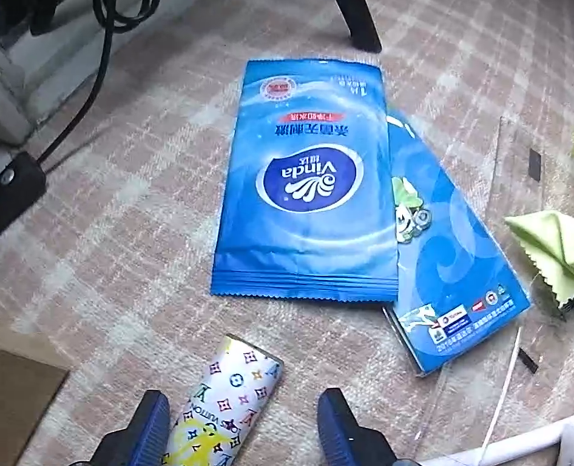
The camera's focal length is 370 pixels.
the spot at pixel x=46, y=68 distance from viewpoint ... 17 centimetres
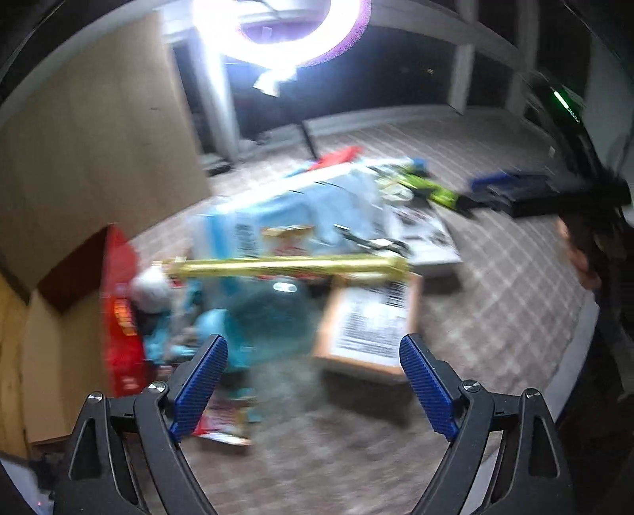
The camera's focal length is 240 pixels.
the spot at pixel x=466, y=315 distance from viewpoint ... 26 centimetres
